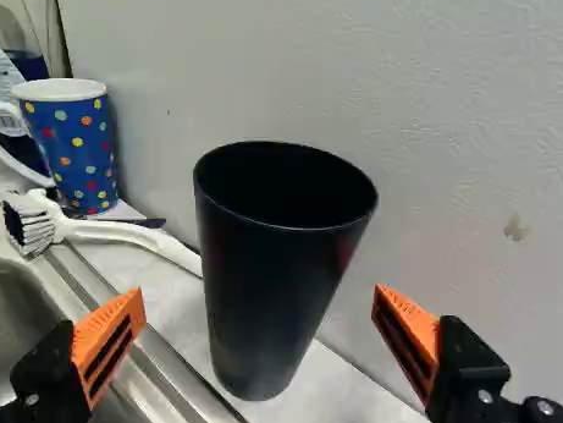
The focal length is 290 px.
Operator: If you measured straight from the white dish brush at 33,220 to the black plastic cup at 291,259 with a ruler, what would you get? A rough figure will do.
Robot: about 28 centimetres
